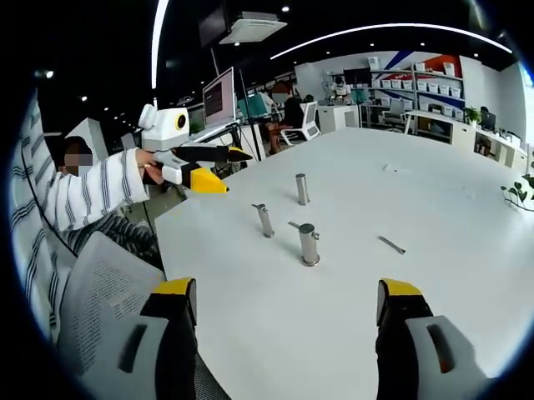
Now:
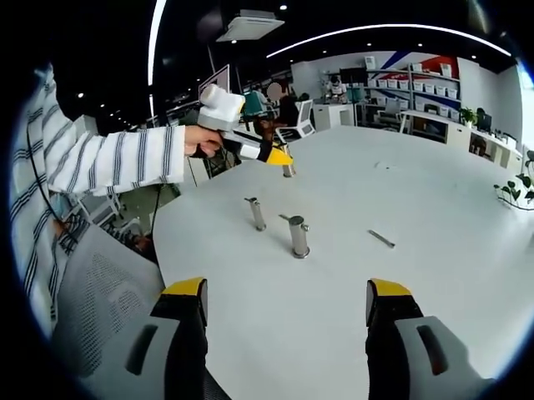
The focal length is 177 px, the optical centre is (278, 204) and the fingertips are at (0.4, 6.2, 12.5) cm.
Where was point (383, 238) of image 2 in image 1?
[393, 244]
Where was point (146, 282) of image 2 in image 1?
[150, 288]
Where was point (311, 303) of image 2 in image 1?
[321, 313]
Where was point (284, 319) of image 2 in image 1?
[293, 329]
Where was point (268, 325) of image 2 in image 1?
[276, 334]
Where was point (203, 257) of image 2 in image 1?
[209, 264]
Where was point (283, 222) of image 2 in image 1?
[292, 230]
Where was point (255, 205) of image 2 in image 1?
[263, 212]
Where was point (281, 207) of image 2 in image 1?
[290, 214]
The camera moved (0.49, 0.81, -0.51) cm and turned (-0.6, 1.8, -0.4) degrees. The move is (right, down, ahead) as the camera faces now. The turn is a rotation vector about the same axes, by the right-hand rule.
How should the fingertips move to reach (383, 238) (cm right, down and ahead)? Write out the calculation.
Same point in image 1: (393, 244)
Lens distortion: too large to triangulate
Estimated depth: about 24.3 cm
Right of the camera: about 16.7 cm
Down from the camera: about 5.4 cm
From the fingertips = (right, down, depth) - fingertips = (16.7, 5.4, 24.3) - (0.4, 6.2, 12.5) = (16.3, -0.8, 11.8) cm
Between the fingers? no
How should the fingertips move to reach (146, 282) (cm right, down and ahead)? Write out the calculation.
Same point in image 1: (150, 288)
Lens distortion: too large to triangulate
Estimated depth: about 22.1 cm
Right of the camera: about -22.9 cm
Down from the camera: about 13.7 cm
From the fingertips = (right, down, depth) - fingertips = (-22.9, 13.7, 22.1) - (0.4, 6.2, 12.5) = (-23.3, 7.5, 9.6) cm
Between the fingers? no
